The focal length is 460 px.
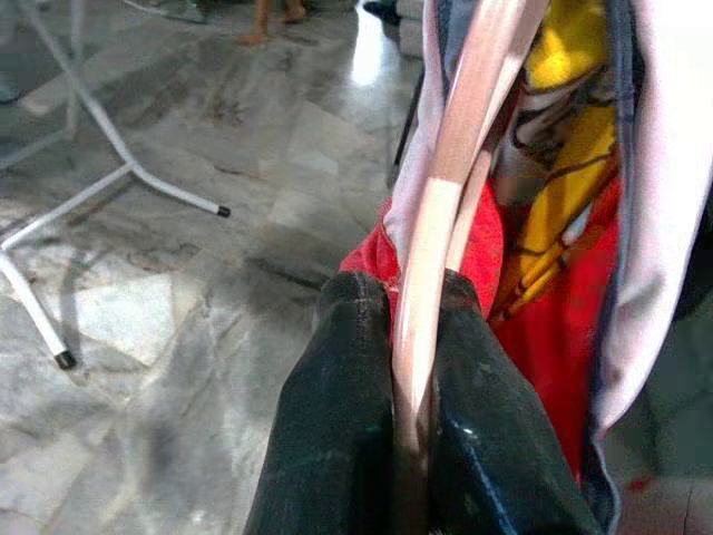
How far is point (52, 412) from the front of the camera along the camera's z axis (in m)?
0.783

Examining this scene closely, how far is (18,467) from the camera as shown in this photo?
72.4 cm

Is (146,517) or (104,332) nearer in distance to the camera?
(146,517)

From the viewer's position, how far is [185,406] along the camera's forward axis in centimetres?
82.1

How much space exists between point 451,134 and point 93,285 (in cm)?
106.9

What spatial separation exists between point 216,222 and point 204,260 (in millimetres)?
132

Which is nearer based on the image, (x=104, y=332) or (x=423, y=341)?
(x=423, y=341)

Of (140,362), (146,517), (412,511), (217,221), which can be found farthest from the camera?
(217,221)

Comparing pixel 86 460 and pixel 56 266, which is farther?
pixel 56 266

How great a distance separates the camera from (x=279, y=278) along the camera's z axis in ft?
3.427

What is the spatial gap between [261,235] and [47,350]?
1.649 ft

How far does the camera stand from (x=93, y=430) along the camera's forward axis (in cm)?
77.3

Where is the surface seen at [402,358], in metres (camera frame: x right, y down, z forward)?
(0.006, 0.014, 0.066)

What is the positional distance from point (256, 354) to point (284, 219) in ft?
1.353

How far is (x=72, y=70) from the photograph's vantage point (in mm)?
904

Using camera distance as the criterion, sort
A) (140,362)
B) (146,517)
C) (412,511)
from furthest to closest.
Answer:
1. (140,362)
2. (146,517)
3. (412,511)

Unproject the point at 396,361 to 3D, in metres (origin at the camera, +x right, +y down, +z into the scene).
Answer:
(0.005, 0.014, 0.067)

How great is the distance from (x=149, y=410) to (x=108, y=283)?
1.046 feet

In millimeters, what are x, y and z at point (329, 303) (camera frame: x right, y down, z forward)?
(-6, 7, 78)

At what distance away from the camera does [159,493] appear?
2.377ft

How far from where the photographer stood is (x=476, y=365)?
0.062 meters

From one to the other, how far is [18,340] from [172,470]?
1.345 ft

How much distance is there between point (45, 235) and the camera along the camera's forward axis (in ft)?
3.387
